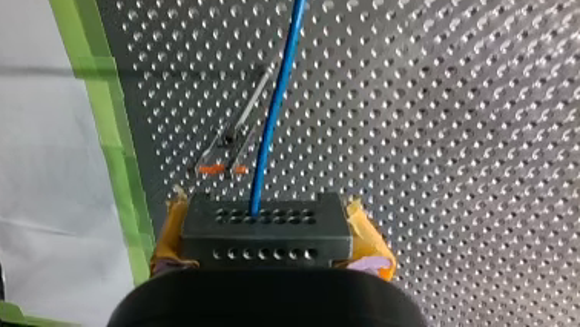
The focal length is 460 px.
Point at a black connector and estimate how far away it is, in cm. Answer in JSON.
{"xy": [267, 224], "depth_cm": 11.3}
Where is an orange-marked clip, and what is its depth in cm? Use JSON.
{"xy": [230, 143], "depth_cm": 48.2}
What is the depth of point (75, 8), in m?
0.440
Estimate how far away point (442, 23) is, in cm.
37.1
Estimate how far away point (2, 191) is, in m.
0.637
